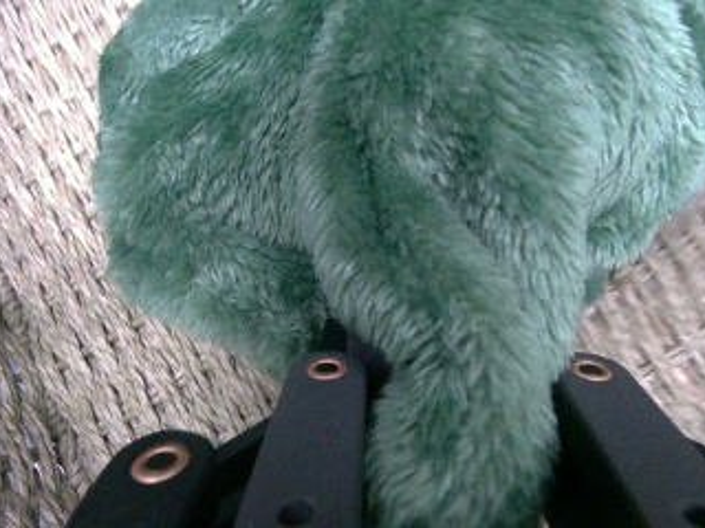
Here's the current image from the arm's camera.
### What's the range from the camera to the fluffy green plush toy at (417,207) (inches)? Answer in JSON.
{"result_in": 2.9}

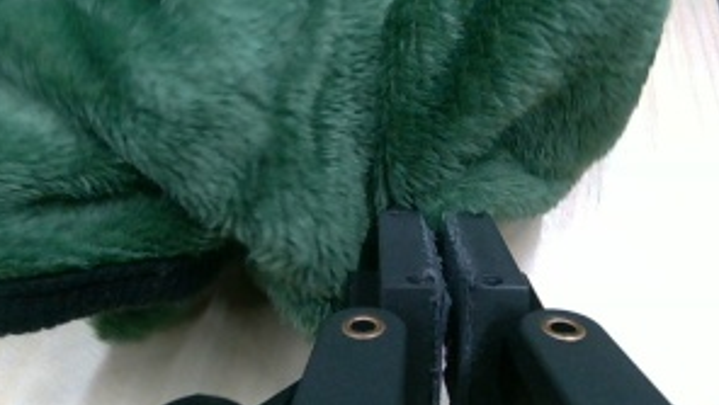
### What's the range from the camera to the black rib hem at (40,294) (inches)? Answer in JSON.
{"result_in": 3.8}

